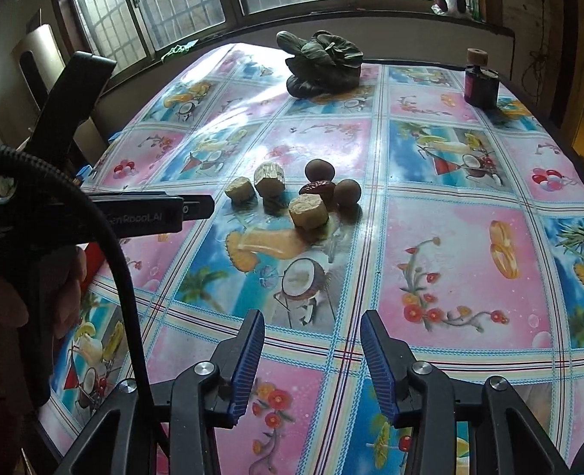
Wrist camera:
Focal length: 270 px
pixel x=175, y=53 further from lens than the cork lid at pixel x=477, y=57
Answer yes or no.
Yes

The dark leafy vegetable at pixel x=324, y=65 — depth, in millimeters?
~366 mm

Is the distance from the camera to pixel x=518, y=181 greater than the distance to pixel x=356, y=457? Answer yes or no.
Yes

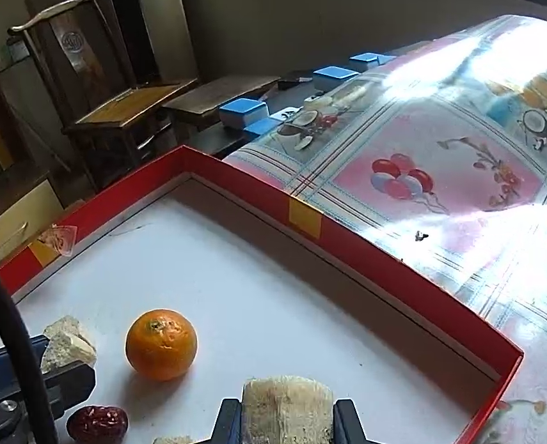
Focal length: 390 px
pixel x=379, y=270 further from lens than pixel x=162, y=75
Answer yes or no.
No

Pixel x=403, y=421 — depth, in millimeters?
~145 mm

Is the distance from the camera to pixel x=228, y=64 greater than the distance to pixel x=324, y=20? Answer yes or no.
Yes

